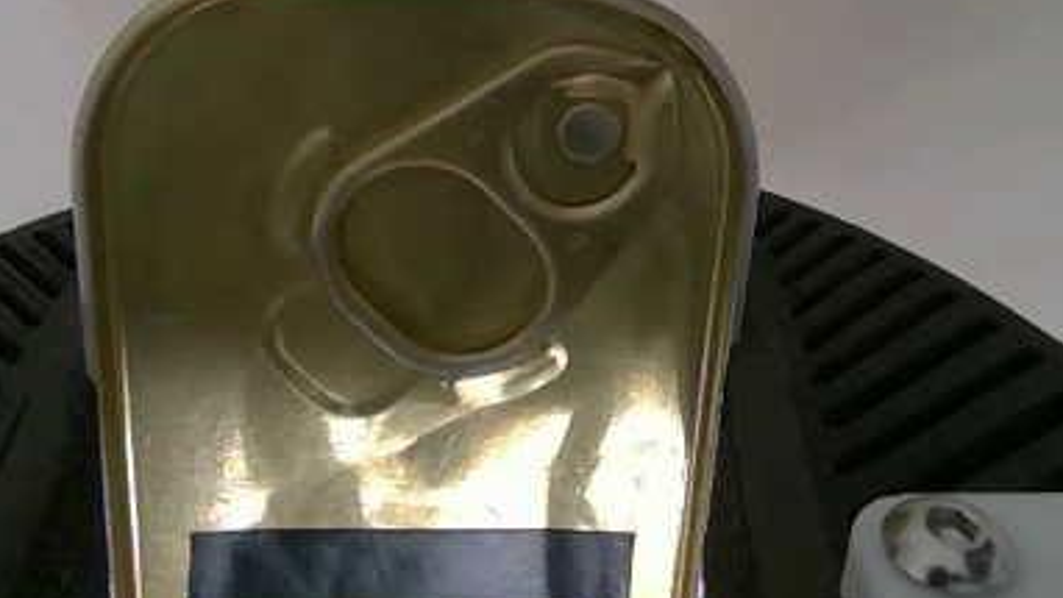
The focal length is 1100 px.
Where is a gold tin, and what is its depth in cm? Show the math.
Pixel: (407, 457)
Endpoints: (93, 372), (722, 372)
Apparent size = 722 − 93 = 629 px
Physical size ≈ 5.1 cm
Distance = focal length × physical size ÷ apparent size = 1100 × 5.1 ÷ 629 = 8.9 cm
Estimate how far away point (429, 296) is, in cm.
8.8
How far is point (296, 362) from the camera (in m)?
0.088
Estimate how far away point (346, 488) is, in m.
0.091
